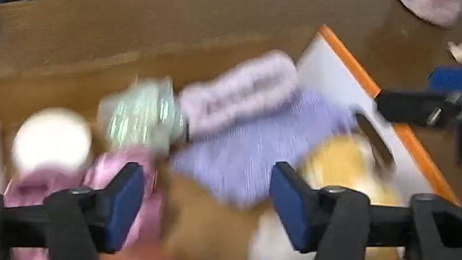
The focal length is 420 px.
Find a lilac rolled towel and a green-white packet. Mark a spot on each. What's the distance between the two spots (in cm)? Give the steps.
Lilac rolled towel: at (239, 87), depth: about 32.5 cm
Green-white packet: at (143, 115), depth: about 29.6 cm
Offset in the image plane: about 7.2 cm
Depth offset = 32.5 - 29.6 = 2.9 cm
Total distance = sqrt(offset in the image plane^2 + depth offset^2) = sqrt(7.2^2 + 2.9^2) = 7.8 cm
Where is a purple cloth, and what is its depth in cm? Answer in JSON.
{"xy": [244, 149], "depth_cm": 30.2}
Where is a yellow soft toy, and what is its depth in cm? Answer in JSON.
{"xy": [345, 172], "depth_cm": 28.7}
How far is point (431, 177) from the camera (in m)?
0.272
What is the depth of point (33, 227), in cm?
8.8
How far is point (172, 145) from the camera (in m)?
0.306
